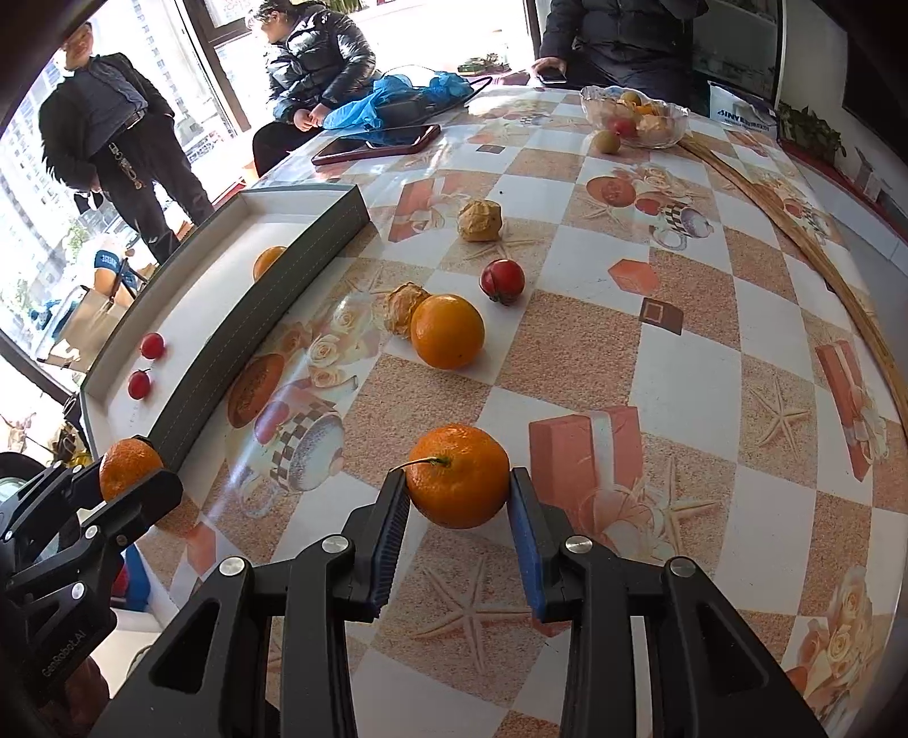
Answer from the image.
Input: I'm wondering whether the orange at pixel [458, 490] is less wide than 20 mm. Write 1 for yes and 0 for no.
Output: 0
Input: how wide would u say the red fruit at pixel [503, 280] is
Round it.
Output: It measures about 2 cm.
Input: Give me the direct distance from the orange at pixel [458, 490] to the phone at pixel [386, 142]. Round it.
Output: Roughly 41 cm in a straight line.
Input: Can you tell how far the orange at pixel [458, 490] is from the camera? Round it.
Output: About 10 cm.
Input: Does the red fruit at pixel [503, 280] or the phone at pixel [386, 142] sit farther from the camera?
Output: The phone.
